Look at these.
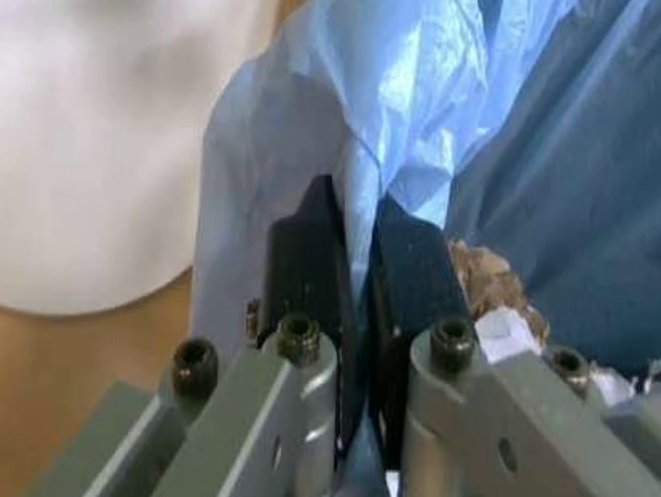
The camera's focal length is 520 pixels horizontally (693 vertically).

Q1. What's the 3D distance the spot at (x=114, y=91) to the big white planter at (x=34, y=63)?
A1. 4.3 cm

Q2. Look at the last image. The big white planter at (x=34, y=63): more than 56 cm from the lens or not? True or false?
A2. False

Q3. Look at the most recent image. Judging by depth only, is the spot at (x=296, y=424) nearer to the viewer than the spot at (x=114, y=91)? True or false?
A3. True

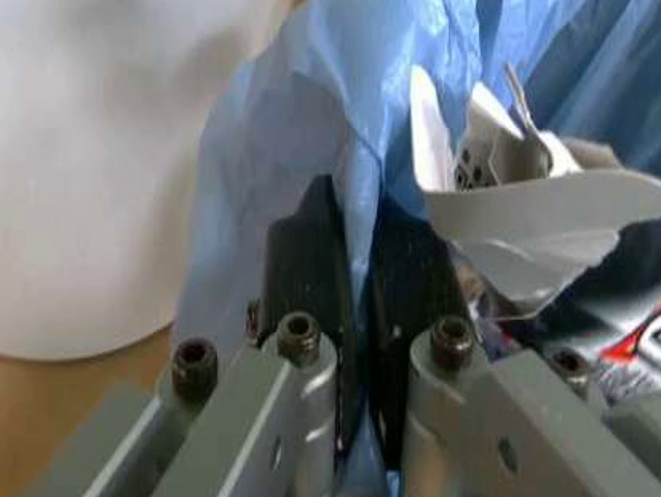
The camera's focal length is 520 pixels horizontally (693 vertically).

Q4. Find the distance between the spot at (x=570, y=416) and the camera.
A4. 7.1 cm

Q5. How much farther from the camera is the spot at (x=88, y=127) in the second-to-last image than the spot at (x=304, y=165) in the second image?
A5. 16.6 cm

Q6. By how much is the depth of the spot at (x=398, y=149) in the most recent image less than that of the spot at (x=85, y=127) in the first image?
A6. 18.3 cm

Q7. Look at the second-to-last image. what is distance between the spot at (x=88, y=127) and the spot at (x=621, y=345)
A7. 30.1 cm

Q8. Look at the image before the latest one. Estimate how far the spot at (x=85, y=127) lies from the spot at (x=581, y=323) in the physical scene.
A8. 28.4 cm

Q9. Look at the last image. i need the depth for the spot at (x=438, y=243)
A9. 11.2 cm

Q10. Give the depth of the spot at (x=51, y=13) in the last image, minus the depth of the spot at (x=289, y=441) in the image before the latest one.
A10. 12.2 cm

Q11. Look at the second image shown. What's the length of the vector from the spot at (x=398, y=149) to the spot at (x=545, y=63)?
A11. 10.0 cm

